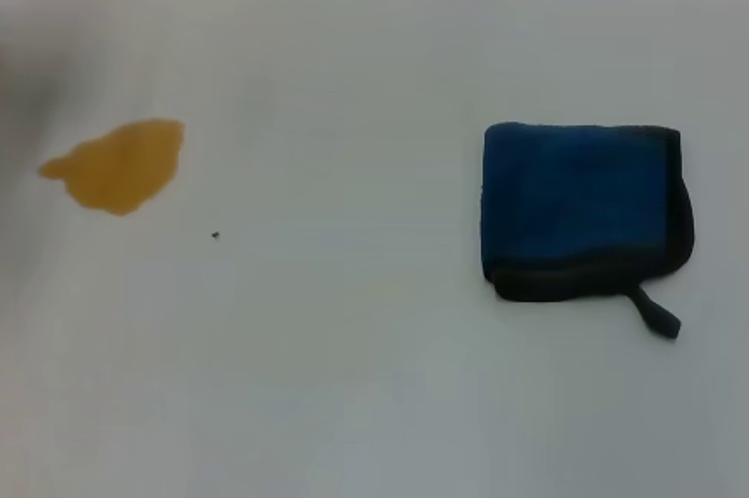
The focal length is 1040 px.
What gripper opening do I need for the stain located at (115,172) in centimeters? About 6.9 centimeters, judging by the image.
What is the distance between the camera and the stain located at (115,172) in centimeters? Around 61.9 centimeters.
